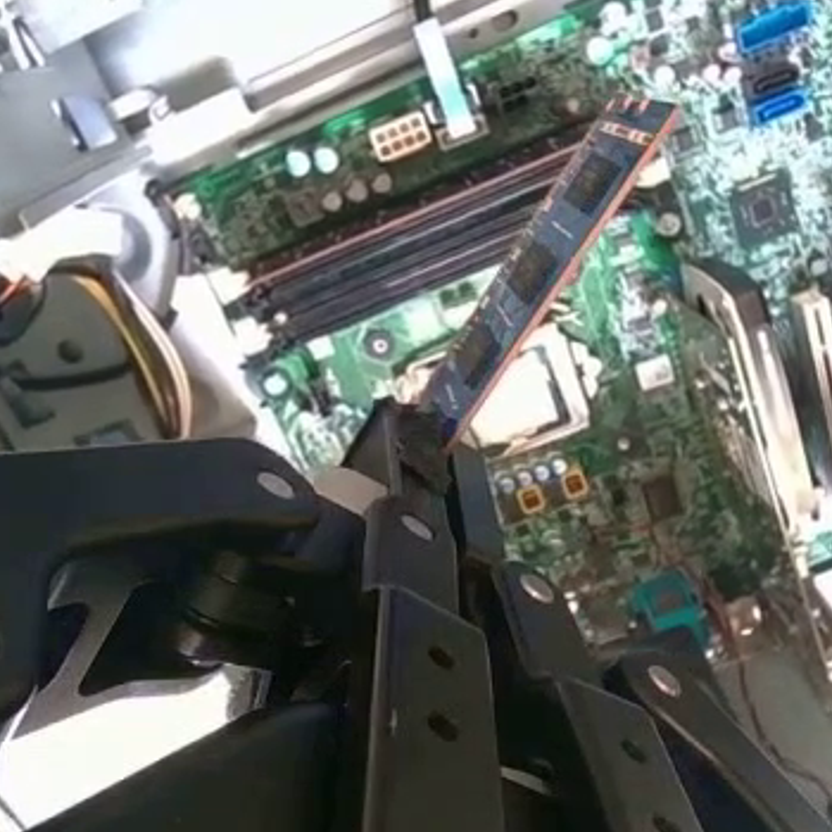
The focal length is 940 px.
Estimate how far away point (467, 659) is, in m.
0.093
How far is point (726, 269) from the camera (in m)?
0.299
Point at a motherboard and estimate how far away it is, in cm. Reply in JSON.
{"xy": [714, 419], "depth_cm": 34.6}
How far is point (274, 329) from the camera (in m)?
0.345
